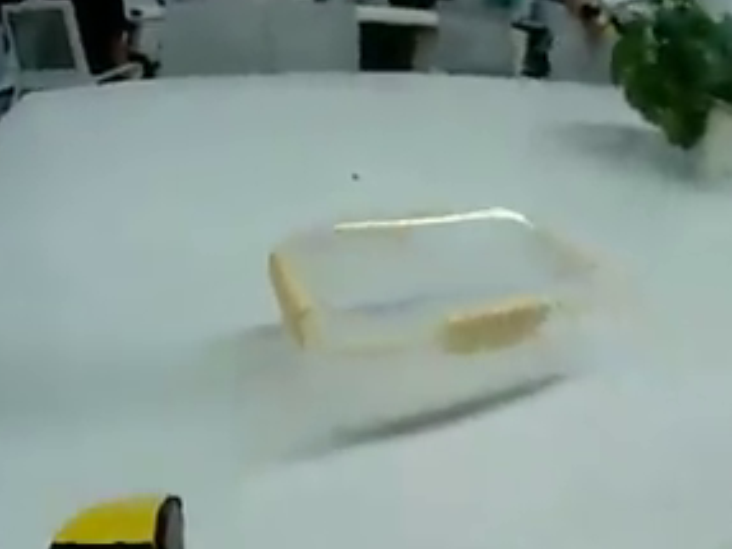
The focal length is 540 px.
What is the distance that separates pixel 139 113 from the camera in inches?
30.32

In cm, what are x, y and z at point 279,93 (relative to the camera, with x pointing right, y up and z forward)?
(-16.1, 31.5, 91.4)

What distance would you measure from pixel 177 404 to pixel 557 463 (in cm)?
20.7

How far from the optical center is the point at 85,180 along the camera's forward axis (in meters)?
0.539

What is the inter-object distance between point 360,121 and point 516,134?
24.6 cm

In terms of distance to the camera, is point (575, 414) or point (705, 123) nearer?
point (575, 414)

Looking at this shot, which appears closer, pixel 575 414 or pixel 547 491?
pixel 547 491

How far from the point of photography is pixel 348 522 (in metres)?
0.229

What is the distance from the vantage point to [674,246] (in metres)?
0.495

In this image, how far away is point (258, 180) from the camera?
0.563 m

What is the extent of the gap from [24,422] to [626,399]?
1.178ft

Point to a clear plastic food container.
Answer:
[429,284]

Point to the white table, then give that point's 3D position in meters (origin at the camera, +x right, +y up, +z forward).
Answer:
(144, 300), at (-0.160, -0.019, 0.364)

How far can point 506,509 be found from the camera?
0.236m

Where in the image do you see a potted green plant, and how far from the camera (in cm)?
[715,75], 61.4 cm

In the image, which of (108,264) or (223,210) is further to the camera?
(223,210)

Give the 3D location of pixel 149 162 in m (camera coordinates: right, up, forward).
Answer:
(-0.258, 0.126, 0.590)

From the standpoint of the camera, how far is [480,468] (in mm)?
258

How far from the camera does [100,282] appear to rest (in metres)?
0.377

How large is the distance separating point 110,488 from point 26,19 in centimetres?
219.0
